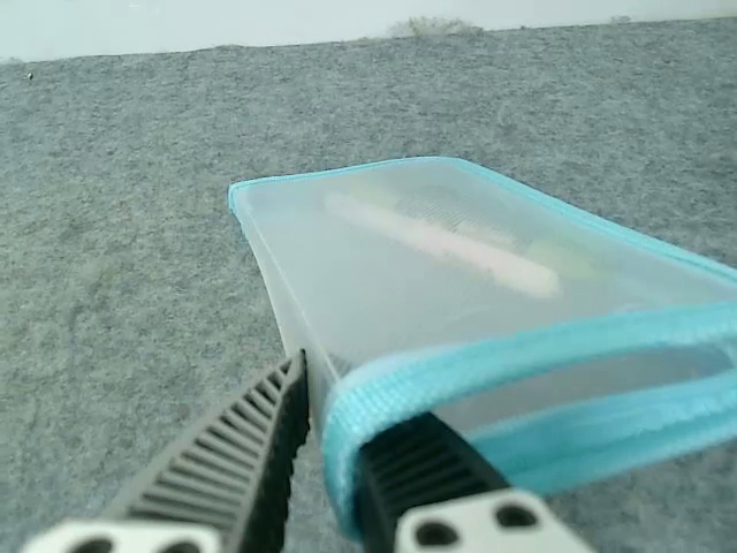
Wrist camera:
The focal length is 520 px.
<question>Distance of point 556,531 from camera < 4 centimetres?
1. No
2. Yes</question>
<answer>1</answer>
<question>For point 554,89 and point 175,331, whose distance to the camera is larger?
1. point 175,331
2. point 554,89</question>
<answer>2</answer>
<question>the depth at point 650,118?
1. 32.5 centimetres
2. 15.3 centimetres
3. 69.1 centimetres</question>
<answer>1</answer>
<question>Not the pixel distance, the real one: how far is point 554,89 from point 556,531?
1. 202.4 centimetres
2. 33.5 centimetres
3. 61.0 centimetres
4. 111.1 centimetres</question>
<answer>2</answer>
